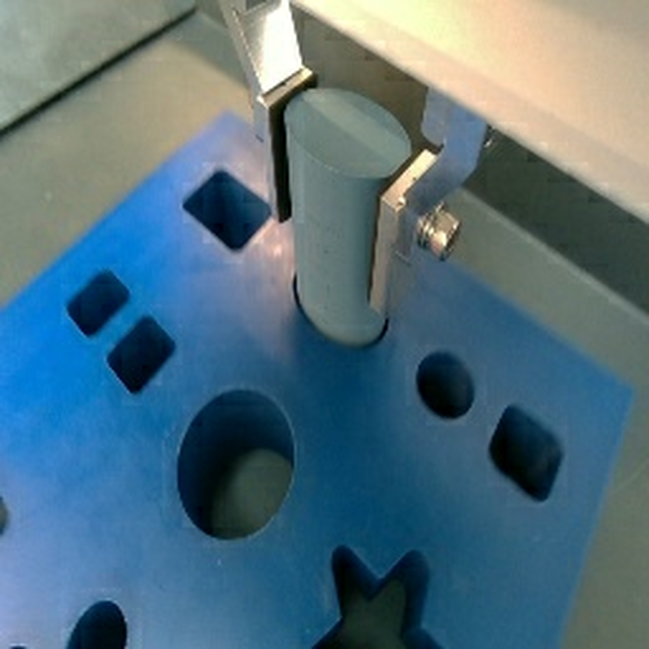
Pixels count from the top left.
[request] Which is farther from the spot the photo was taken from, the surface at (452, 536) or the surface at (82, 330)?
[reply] The surface at (82, 330).
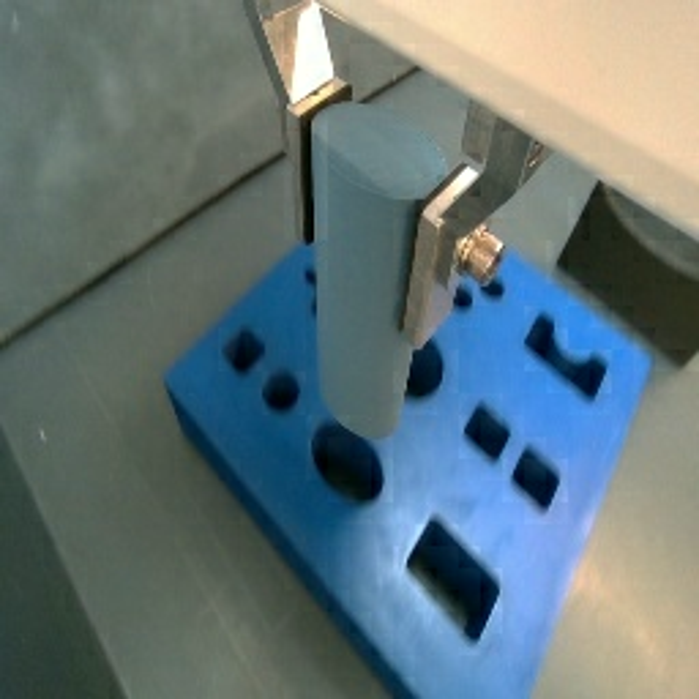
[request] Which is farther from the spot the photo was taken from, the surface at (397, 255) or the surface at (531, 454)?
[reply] The surface at (531, 454).
